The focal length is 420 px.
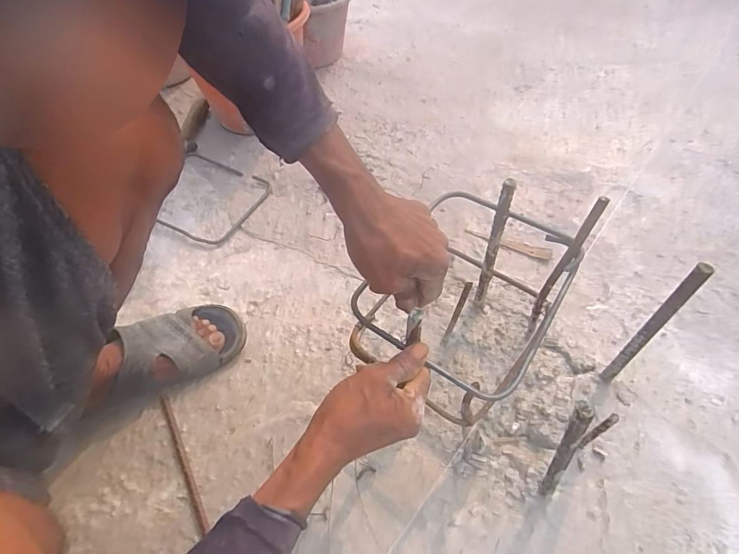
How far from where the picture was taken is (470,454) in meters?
0.505

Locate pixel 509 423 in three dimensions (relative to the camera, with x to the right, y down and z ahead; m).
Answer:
(0.180, 0.188, 0.534)

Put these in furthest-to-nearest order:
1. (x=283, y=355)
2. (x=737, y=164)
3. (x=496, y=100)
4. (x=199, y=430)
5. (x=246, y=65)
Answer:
1. (x=496, y=100)
2. (x=737, y=164)
3. (x=283, y=355)
4. (x=199, y=430)
5. (x=246, y=65)

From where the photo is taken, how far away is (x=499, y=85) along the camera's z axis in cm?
101.8

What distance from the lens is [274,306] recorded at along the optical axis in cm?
67.1

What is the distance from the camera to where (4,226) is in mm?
262

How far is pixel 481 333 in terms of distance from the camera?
0.614 m

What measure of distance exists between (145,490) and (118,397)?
12.4cm

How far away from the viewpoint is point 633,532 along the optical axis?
1.500ft

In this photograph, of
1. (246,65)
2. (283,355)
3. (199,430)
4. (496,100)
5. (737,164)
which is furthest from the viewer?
(496,100)

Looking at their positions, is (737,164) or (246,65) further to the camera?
(737,164)

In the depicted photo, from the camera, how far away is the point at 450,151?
34.46 inches

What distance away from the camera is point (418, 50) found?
1.160m

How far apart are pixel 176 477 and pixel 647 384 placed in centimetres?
62.5

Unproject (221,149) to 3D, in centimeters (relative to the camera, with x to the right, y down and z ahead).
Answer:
(-34.0, -29.3, 95.7)

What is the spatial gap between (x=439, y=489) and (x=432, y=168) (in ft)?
1.924

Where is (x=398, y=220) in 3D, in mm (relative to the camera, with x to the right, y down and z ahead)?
(25, -49, 356)

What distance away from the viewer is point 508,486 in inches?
19.32

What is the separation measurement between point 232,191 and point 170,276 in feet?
0.737

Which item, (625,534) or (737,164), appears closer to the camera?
(625,534)

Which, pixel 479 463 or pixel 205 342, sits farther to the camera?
pixel 205 342

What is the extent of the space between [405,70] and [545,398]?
92.8 cm

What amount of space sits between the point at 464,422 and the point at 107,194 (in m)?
0.394
